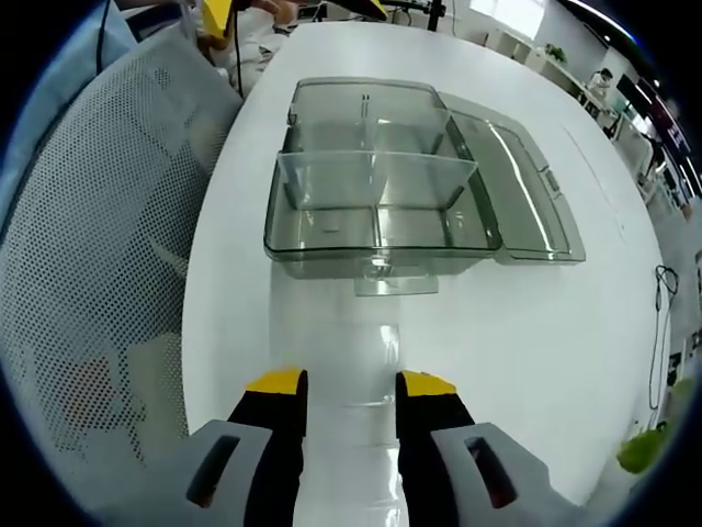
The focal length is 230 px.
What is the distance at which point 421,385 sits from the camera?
0.292ft

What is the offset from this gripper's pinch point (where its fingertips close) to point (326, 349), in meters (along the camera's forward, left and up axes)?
(0.001, 0.019, 0.015)

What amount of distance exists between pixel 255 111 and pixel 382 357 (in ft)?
0.871

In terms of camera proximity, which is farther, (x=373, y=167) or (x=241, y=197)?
(x=241, y=197)

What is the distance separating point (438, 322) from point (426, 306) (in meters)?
0.012

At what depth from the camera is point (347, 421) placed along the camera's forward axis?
0.370ft

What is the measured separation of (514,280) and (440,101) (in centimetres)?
15.5

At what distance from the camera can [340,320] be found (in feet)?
0.432

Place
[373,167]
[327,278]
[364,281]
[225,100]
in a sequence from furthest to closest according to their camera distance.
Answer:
[225,100] > [327,278] > [373,167] > [364,281]

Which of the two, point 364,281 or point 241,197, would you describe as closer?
point 364,281

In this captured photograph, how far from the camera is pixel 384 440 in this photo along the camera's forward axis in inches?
4.27

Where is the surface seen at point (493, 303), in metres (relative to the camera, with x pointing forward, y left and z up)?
(0.137, -0.097, -0.024)

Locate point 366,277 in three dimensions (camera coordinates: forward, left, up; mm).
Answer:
(96, -6, -4)

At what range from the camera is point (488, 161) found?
0.146 metres

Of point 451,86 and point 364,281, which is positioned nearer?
point 364,281

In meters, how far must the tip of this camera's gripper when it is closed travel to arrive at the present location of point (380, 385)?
0.014

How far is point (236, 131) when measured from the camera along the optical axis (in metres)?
0.185

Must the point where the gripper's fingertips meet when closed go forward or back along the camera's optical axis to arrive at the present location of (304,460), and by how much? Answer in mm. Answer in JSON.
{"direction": "back", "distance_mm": 23}

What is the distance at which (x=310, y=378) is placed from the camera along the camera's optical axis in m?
0.120

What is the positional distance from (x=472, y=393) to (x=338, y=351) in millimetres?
91

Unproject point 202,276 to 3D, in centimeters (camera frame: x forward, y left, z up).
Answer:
(13.7, 10.3, -0.5)

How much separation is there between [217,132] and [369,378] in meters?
0.279

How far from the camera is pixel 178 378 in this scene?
125mm

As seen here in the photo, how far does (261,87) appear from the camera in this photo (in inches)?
8.56

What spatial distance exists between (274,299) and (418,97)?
0.651 feet

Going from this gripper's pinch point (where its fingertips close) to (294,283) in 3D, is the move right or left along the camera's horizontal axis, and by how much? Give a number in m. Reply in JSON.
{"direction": "left", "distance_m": 0.039}

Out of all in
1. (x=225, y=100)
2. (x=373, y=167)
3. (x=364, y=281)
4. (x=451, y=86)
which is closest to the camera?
(x=364, y=281)
